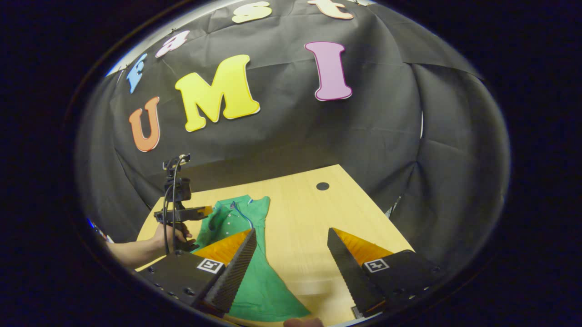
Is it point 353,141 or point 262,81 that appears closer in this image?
point 262,81

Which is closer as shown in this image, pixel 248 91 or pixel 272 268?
pixel 272 268

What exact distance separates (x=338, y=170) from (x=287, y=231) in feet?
1.387

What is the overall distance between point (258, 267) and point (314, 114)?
23.66 inches

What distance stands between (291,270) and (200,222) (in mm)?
393

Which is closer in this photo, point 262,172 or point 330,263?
point 330,263

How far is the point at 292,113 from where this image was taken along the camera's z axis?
0.508m

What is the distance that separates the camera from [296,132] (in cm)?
55.7

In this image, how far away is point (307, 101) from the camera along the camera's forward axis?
48.8 cm

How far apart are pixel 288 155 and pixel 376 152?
0.402 m

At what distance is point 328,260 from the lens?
0.287 meters

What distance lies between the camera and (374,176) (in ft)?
2.052

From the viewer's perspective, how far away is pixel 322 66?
40.3cm

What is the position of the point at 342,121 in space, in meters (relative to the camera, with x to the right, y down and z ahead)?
(0.211, -0.219, 0.551)

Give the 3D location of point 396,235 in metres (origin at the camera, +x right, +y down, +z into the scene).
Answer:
(0.296, 0.218, 0.286)

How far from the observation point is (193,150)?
0.525 meters

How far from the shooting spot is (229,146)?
0.542 meters
